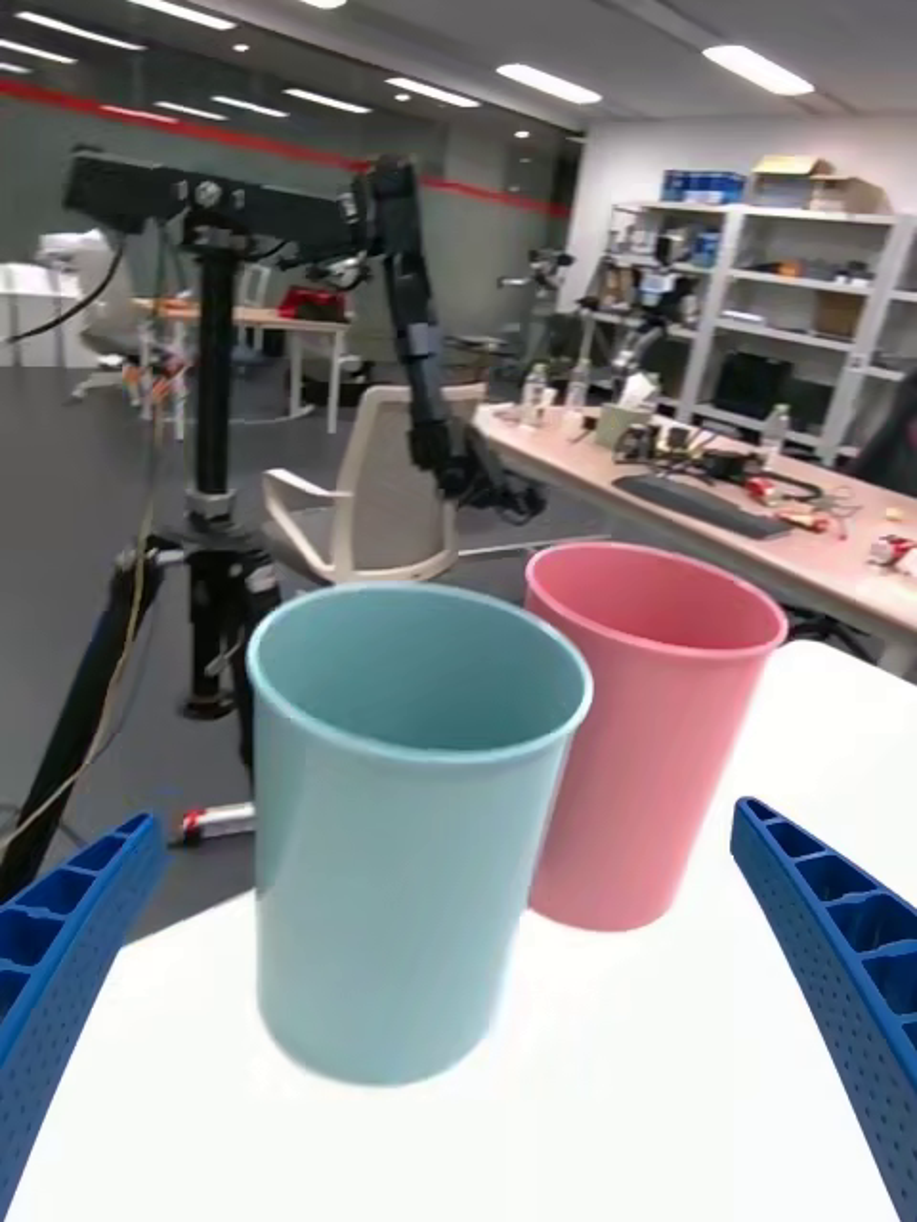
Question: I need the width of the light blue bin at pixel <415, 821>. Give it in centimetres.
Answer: Approx. 13.8 cm.

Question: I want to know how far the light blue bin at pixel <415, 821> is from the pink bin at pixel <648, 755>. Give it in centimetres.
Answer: Approx. 18.4 cm.

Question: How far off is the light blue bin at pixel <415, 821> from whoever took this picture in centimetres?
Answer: Approx. 30.4 cm.

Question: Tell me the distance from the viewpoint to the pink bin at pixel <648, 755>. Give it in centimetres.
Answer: Approx. 43.6 cm.

